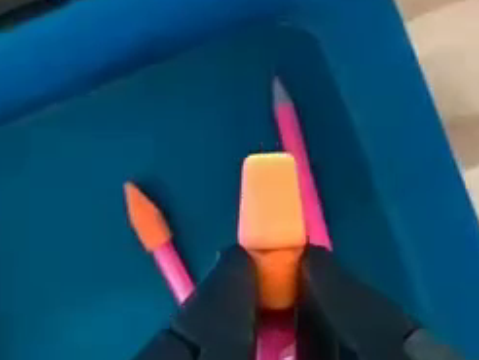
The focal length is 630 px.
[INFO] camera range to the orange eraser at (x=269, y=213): 10 cm
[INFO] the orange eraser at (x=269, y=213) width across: 1 cm
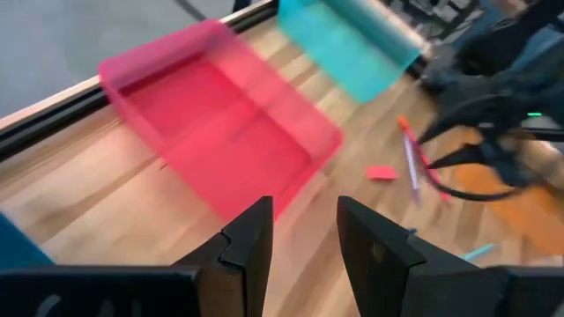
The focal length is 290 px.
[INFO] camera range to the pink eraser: 47 cm
